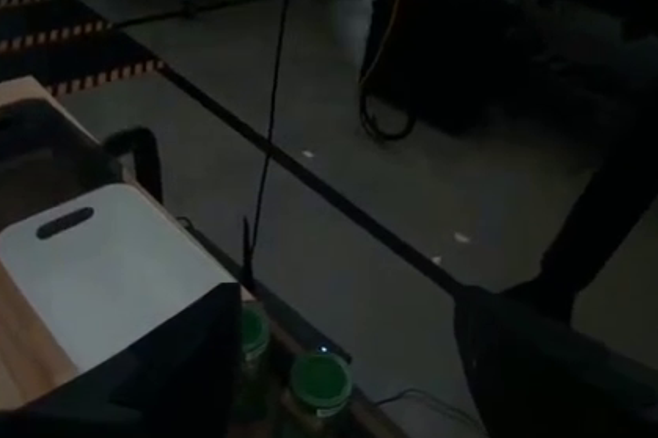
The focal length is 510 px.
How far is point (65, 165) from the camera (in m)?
0.65
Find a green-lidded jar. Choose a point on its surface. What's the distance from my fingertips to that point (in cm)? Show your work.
Where the fingertips would meet: pixel (355, 302), depth ~ 10.9 cm
Green-lidded jar: pixel (314, 396), depth ~ 34.6 cm
Forward = object depth - fingertip depth = 34.6 - 10.9 = 23.7 cm
Right of the fingertips ~ -0.4 cm
Down from the fingertips ~ 10.5 cm
Distance = sqrt(forward**2 + right**2 + down**2) = sqrt(23.7**2 + (-0.4)**2 + 10.5**2) = 25.9 cm
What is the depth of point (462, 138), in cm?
253.0
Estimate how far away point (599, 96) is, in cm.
237.8
